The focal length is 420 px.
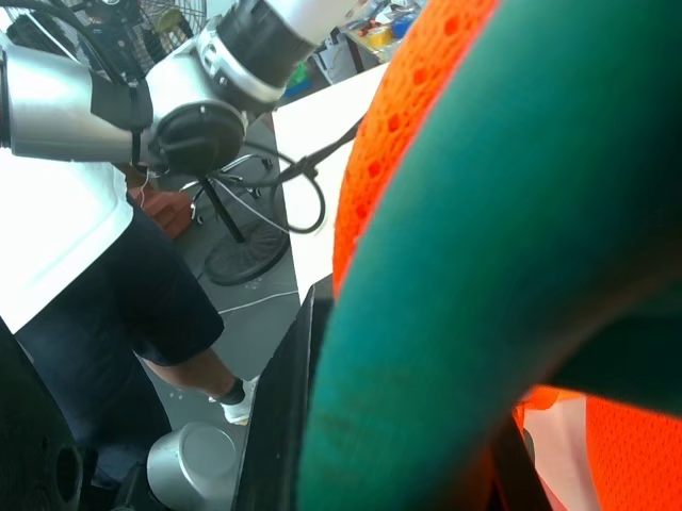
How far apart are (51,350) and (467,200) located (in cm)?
64.1

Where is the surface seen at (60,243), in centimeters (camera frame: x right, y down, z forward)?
(-34.4, -1.5, 52.0)

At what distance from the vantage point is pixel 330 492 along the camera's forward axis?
5.4cm

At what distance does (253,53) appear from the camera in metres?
0.270

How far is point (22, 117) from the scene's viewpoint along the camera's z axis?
247 mm

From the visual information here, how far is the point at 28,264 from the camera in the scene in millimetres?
502

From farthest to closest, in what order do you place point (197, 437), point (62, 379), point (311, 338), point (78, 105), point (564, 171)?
point (62, 379) > point (197, 437) > point (78, 105) > point (311, 338) > point (564, 171)

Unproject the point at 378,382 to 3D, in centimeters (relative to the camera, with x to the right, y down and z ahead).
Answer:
(0.5, 1.6, 5.2)

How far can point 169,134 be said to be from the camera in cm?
28.1

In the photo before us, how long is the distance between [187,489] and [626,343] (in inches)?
15.87

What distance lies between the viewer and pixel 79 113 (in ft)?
0.856

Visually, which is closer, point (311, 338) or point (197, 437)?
point (311, 338)

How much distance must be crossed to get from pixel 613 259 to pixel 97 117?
0.299 m

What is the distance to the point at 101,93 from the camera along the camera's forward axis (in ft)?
0.882

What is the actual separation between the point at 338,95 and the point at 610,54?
77.3 cm

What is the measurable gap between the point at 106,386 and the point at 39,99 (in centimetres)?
47.5

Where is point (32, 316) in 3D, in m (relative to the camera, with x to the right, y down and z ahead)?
(-0.368, 0.075, 0.505)

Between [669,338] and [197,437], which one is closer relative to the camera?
[669,338]

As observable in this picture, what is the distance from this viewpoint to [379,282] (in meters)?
0.052

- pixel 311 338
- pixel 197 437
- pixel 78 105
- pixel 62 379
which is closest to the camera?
pixel 311 338

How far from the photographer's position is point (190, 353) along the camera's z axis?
834mm

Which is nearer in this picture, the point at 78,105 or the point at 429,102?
the point at 429,102
